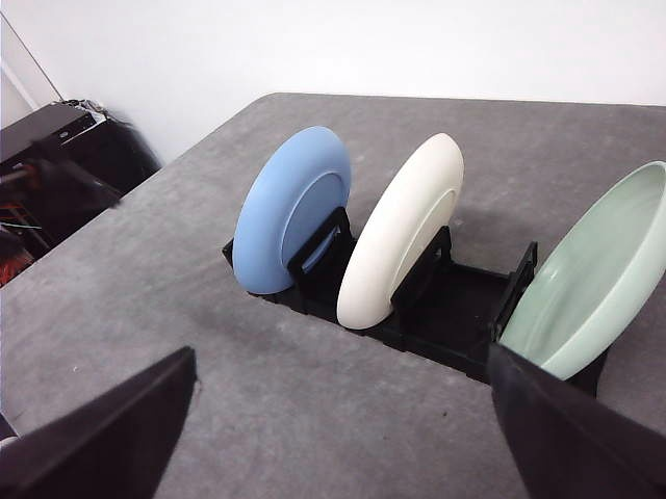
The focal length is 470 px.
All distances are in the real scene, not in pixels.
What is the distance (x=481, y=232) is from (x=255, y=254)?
26.9cm

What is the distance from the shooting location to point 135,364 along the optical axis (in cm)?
56.2

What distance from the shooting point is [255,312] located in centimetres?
56.8

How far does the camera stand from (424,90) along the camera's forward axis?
2.747 feet

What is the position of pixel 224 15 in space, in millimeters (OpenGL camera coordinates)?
(-252, 499, -1011)

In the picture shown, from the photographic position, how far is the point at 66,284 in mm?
742

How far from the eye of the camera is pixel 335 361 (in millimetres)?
479

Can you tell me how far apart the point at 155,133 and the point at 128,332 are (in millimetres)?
1147

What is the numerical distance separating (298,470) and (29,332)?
495 millimetres

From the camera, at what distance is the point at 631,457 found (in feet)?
0.239

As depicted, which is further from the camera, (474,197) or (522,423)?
(474,197)

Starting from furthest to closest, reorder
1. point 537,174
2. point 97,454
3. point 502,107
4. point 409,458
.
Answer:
point 502,107 → point 537,174 → point 409,458 → point 97,454

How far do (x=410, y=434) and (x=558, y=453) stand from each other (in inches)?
13.11

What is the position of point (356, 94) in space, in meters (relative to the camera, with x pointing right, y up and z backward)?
(0.029, 0.308, -0.940)

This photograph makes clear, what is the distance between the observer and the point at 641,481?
0.069m

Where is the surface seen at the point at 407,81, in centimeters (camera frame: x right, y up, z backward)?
(11.7, 30.0, -84.7)

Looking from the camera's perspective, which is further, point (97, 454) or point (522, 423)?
point (522, 423)

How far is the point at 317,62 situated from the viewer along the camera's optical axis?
0.942 meters

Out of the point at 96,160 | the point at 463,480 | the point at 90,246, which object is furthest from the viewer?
the point at 96,160

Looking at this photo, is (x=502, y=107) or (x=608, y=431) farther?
(x=502, y=107)

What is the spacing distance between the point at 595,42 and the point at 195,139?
114.5 cm

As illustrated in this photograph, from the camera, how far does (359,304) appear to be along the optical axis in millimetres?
392

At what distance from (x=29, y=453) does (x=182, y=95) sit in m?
1.388
